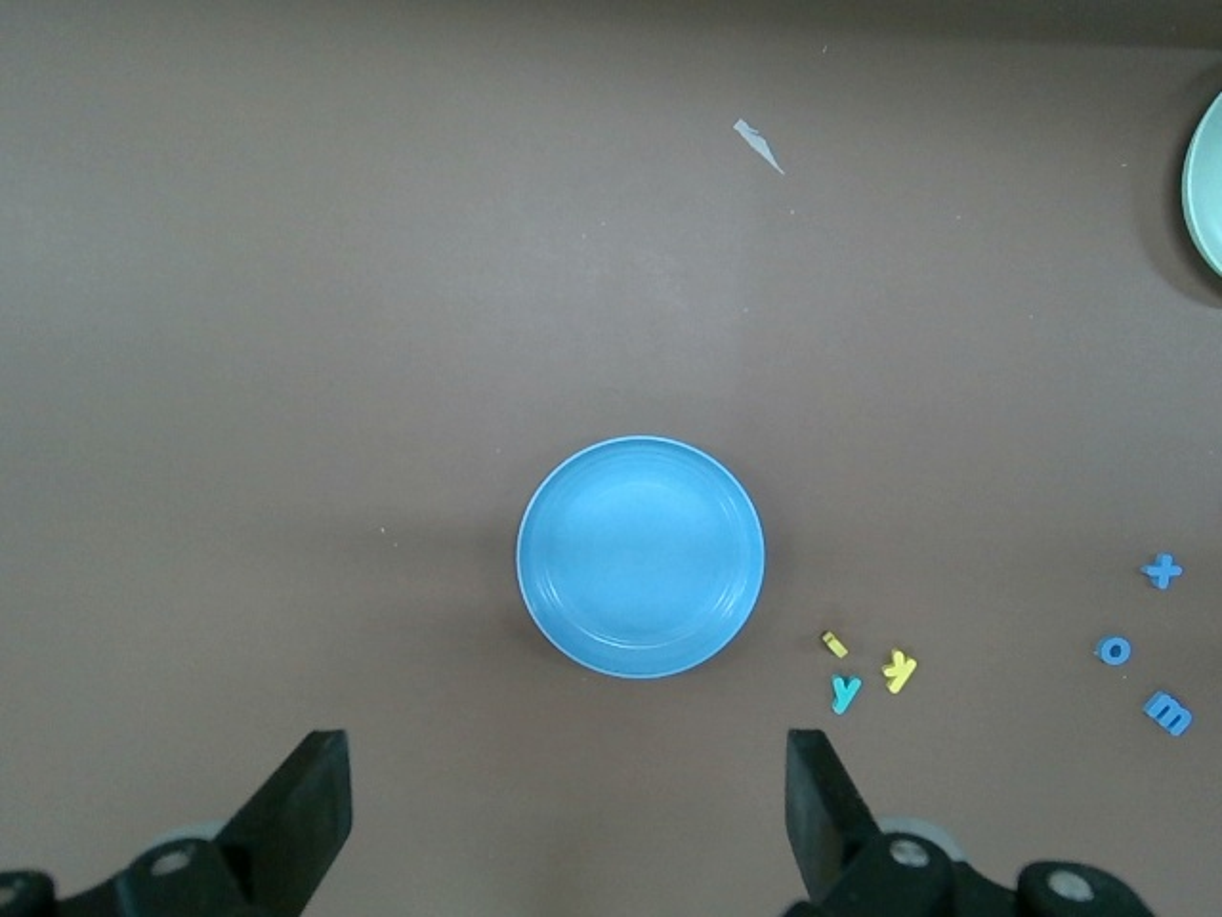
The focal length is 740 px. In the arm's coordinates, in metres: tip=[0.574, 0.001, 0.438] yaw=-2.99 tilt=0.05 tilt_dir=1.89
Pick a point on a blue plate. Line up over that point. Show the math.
Blue plate: pixel (642, 554)
Where the gripper would land: (599, 468)
Offset right in the picture ≈ 0.033 m
Offset up in the picture ≈ -0.074 m
Picture right, in the arm's axes = (cos(yaw), sin(yaw)) = (cos(-2.99), sin(-2.99)) = (-0.989, -0.151)
Picture up, in the arm's axes = (-sin(yaw), cos(yaw)) = (0.151, -0.989)
Move = offset right × picture right + offset up × picture up = 0.033 × (-0.989, -0.151) + (-0.074) × (0.151, -0.989) = (-0.044, 0.068) m
New position = tip + move = (0.574, 0.001) + (-0.044, 0.068) = (0.530, 0.069) m
Length of the move = √((-0.044)² + 0.068²) = 0.081 m
Lined up already (within 0.02 m)? 0.081 ≥ 0.02, so no
